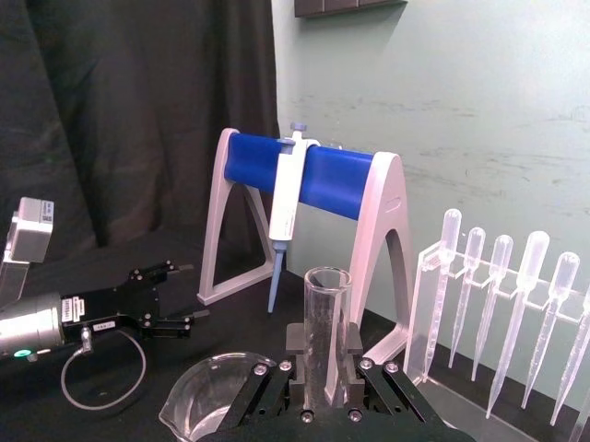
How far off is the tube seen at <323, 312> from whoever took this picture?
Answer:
137 millimeters
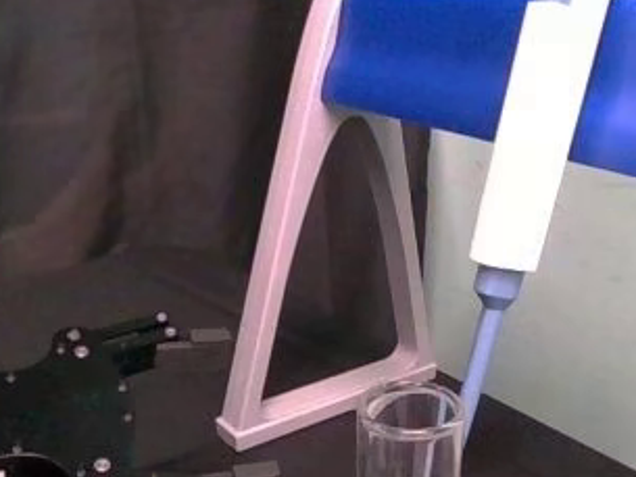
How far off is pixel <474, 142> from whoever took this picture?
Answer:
905 millimeters
